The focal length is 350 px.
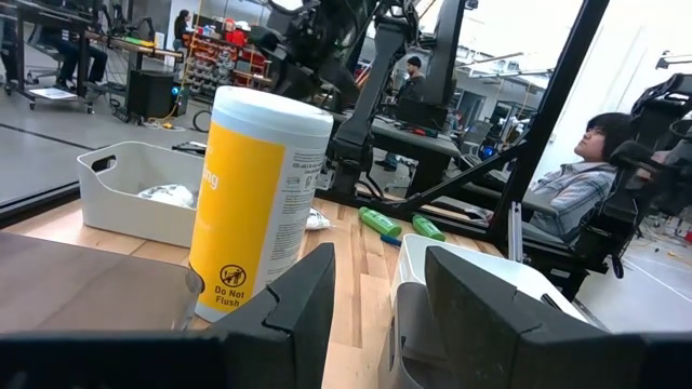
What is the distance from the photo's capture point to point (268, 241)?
0.309 m

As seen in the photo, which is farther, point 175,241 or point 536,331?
point 175,241

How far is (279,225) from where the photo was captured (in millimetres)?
306

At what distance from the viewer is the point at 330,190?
0.714m

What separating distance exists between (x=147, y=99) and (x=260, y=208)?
3.431 m

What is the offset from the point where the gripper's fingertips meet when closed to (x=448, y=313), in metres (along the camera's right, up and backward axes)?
(0.015, -0.010, 0.023)

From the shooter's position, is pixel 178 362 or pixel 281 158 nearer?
pixel 178 362

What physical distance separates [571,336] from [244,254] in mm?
282

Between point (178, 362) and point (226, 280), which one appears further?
point (226, 280)

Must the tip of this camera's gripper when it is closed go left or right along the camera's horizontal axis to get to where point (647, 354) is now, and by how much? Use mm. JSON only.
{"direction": "right", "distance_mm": 21}

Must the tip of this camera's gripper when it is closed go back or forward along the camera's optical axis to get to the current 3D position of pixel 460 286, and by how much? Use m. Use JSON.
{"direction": "back", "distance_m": 0.030}

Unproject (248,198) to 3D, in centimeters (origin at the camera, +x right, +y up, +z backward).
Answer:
(-8.4, 0.0, -29.2)

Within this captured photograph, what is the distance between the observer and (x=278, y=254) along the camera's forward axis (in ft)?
1.043

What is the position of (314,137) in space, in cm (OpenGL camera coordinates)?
(-2.9, 5.1, -29.6)

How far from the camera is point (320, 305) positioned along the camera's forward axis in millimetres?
81

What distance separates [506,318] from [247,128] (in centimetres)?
25.2

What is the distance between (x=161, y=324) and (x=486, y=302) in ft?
0.905

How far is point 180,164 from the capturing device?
0.505 meters

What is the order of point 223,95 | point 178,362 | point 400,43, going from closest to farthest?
1. point 178,362
2. point 223,95
3. point 400,43

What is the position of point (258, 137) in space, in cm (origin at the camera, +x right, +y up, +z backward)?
(-7.2, 4.8, -27.9)

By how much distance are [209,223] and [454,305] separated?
0.860ft

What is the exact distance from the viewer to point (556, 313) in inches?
2.51

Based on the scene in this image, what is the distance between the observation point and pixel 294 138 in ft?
0.940

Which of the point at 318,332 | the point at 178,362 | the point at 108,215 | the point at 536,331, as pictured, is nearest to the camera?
the point at 178,362

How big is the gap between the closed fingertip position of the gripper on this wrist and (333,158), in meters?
0.593

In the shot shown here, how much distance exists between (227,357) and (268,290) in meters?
0.039

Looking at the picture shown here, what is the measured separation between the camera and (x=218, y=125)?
282mm
